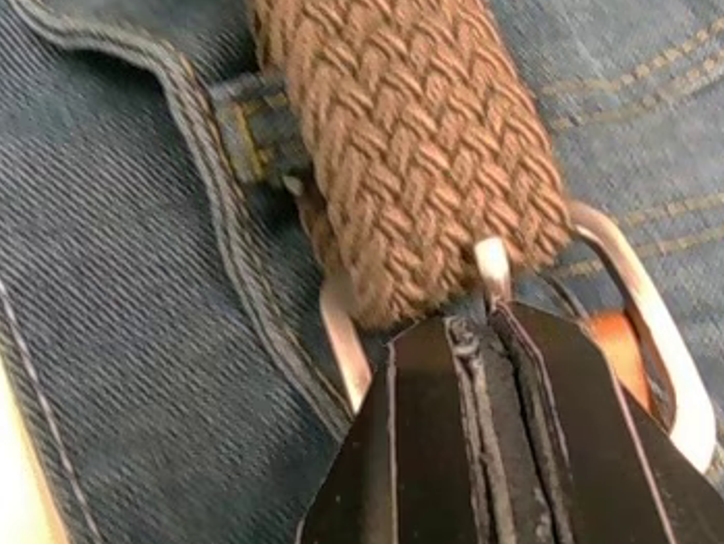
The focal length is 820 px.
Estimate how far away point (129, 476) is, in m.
0.109
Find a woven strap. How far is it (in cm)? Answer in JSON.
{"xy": [426, 142], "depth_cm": 9.7}
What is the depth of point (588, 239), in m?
0.112
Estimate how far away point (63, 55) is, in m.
0.133
